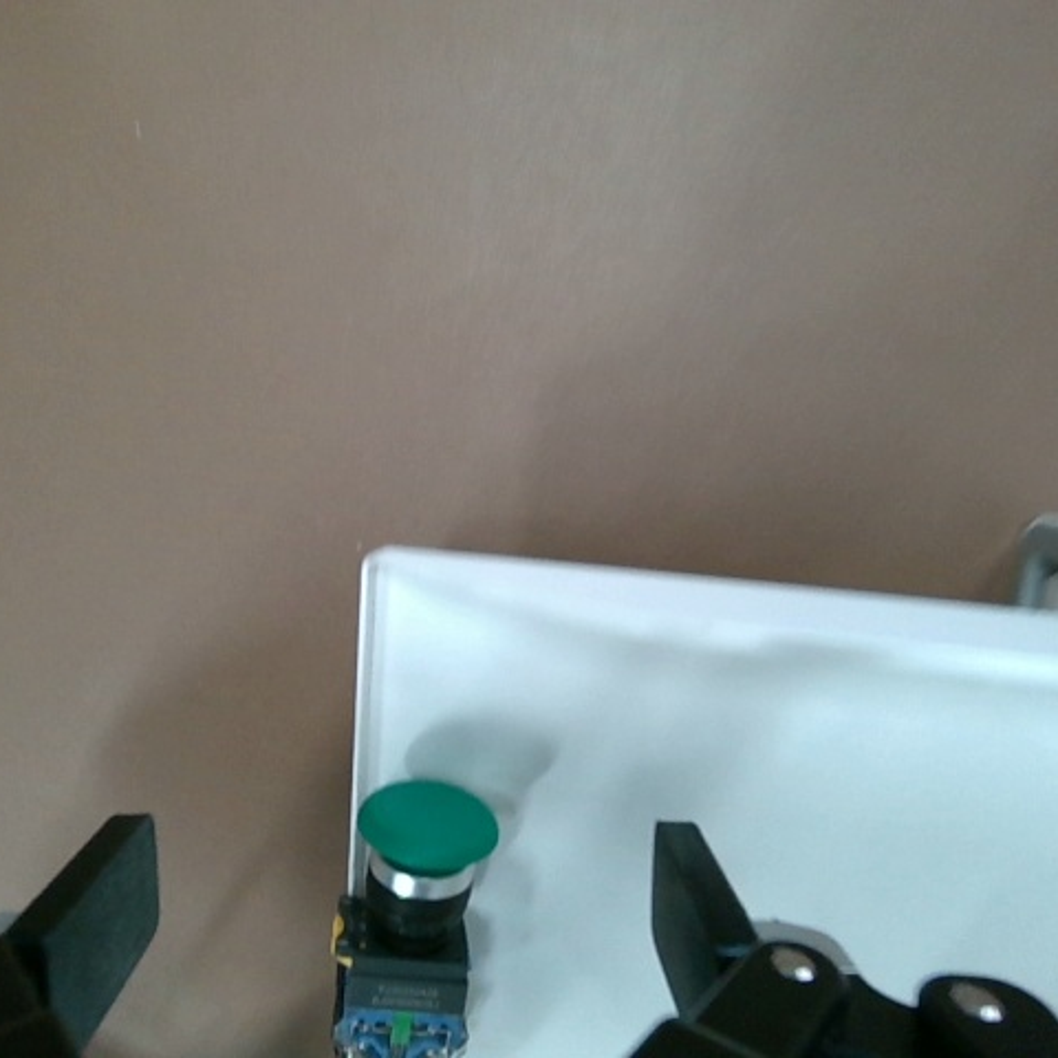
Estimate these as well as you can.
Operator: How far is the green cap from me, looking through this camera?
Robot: 255 millimeters
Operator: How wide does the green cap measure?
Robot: 42 millimeters
